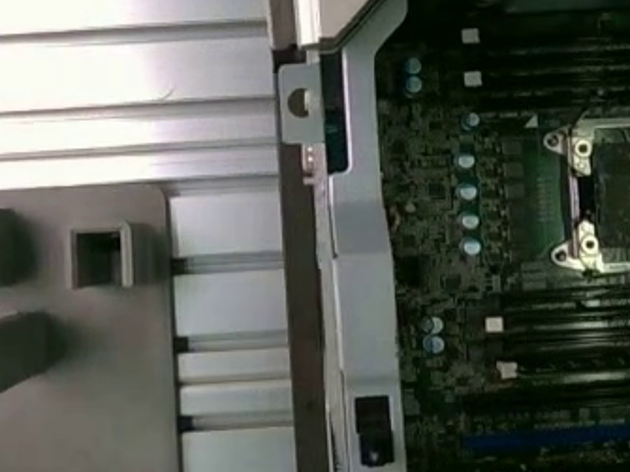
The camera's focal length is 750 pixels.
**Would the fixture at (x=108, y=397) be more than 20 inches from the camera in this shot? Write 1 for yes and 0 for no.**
0

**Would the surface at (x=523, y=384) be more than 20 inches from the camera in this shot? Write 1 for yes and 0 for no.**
0

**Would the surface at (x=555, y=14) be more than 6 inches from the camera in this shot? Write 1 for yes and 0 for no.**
1

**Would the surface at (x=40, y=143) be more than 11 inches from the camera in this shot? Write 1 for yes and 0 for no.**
1

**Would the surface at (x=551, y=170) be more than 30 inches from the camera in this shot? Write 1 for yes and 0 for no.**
0

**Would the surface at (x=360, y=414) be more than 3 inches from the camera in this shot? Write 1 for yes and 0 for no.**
1

